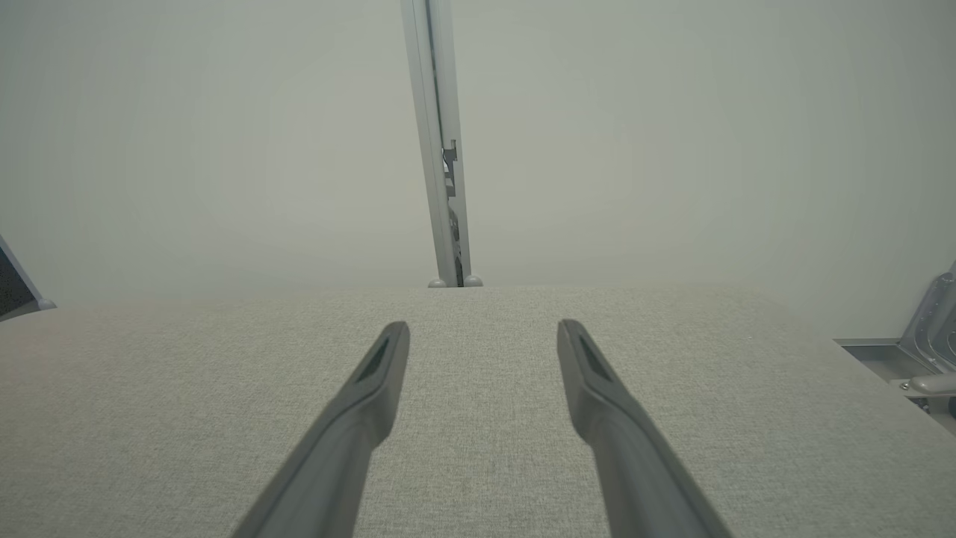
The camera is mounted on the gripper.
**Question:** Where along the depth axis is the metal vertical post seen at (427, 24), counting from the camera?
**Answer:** 55.7 cm.

